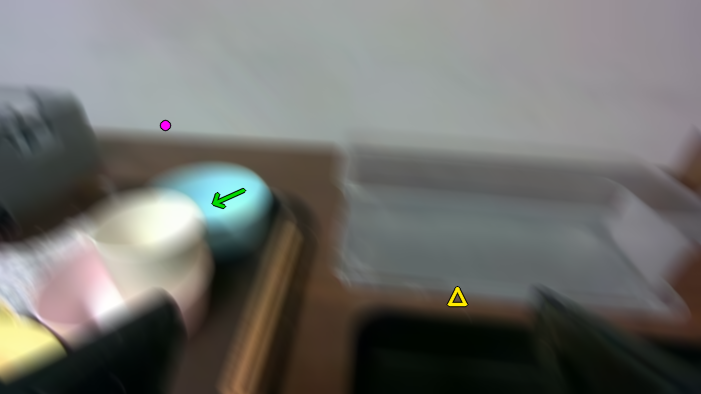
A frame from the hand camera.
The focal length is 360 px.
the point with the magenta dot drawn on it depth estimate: 62.9 cm
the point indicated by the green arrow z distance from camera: 42.3 cm
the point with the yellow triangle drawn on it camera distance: 32.7 cm
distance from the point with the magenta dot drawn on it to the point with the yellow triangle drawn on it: 56.4 cm
